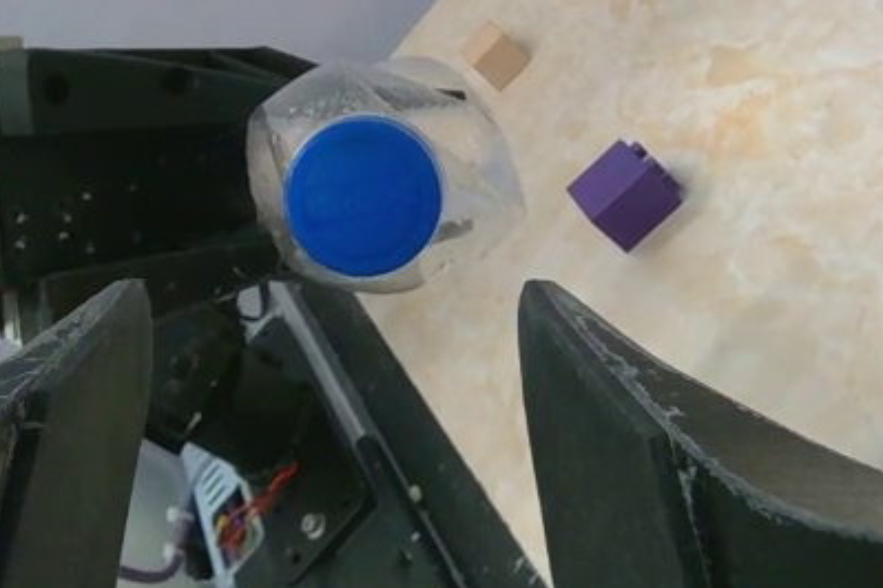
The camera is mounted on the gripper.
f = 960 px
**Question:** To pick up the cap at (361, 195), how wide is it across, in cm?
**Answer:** About 2.9cm.

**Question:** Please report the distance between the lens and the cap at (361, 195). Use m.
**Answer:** About 0.177m.

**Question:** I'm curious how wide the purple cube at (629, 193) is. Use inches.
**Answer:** About 1.7in.

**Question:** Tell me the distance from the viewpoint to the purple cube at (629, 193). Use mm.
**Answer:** About 462mm.

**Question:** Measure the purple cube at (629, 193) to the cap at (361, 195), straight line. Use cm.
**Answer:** About 31.3cm.

